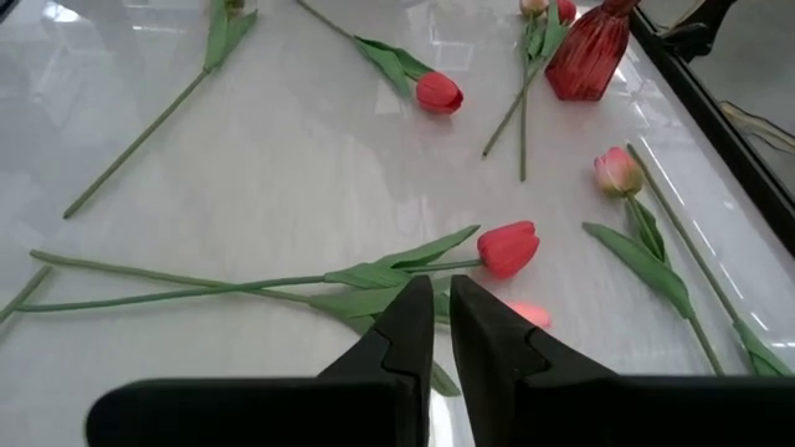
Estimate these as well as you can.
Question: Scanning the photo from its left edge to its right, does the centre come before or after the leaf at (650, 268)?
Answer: before

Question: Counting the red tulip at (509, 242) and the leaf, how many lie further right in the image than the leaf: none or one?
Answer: none

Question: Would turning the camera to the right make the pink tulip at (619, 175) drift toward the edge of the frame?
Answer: no

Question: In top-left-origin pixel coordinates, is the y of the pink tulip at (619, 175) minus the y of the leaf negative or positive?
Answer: negative

